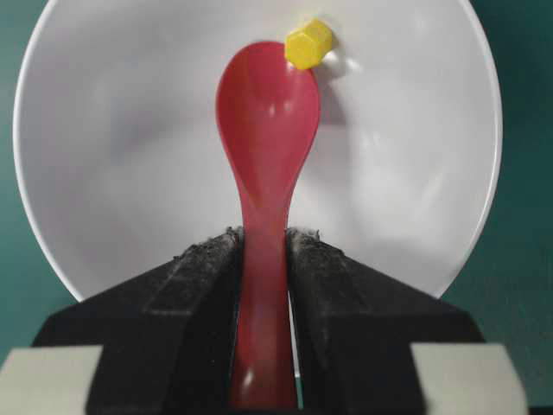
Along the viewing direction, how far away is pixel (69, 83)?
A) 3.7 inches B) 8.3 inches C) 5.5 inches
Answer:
B
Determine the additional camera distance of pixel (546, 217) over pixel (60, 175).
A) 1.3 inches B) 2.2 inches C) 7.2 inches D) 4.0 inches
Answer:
A
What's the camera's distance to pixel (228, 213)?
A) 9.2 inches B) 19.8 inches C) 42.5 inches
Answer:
A
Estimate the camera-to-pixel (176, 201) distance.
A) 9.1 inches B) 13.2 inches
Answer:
A
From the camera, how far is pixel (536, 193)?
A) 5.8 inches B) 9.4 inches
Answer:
B
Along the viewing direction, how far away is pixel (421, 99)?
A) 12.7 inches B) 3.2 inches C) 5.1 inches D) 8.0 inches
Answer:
D
